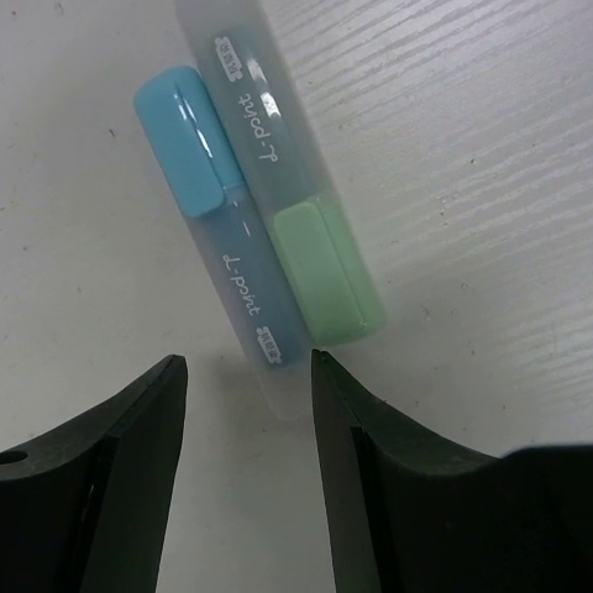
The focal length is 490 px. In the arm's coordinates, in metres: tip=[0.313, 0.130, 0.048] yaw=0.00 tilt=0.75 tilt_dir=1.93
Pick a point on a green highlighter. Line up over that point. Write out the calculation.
Green highlighter: pixel (240, 62)
Spot straight below the gripper: (260, 353)
Gap right in the image: about -0.002 m
Gap up in the image: about 0.087 m
Image right, in the arm's axes = (cos(yaw), sin(yaw)) = (cos(0.00), sin(0.00)) = (1.000, 0.000)
Image up, in the arm's axes = (-sin(yaw), cos(yaw)) = (0.000, 1.000)
Move = gap right * image right + gap up * image up = -0.002 * (1.000, 0.000) + 0.087 * (0.000, 1.000) = (-0.002, 0.087) m
Goal = tip + move = (0.313, 0.130) + (-0.002, 0.087) = (0.311, 0.217) m
Distance to move = sqrt((-0.002)^2 + 0.087^2) = 0.087 m
Lined up before the move (within 0.02 m)? 0.087 >= 0.02, so no
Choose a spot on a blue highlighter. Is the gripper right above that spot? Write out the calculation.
Blue highlighter: pixel (173, 108)
Spot straight below the gripper: (260, 353)
Gap right in the image: about -0.022 m
Gap up in the image: about 0.076 m
Image right, in the arm's axes = (cos(yaw), sin(yaw)) = (cos(0.00), sin(0.00)) = (1.000, 0.000)
Image up, in the arm's axes = (-sin(yaw), cos(yaw)) = (0.000, 1.000)
Move = gap right * image right + gap up * image up = -0.022 * (1.000, 0.000) + 0.076 * (0.000, 1.000) = (-0.022, 0.076) m
Goal = tip + move = (0.313, 0.130) + (-0.022, 0.076) = (0.291, 0.206) m
Distance to move = sqrt((-0.022)^2 + 0.076^2) = 0.079 m
Lined up (within 0.02 m)? 0.079 >= 0.02, so no
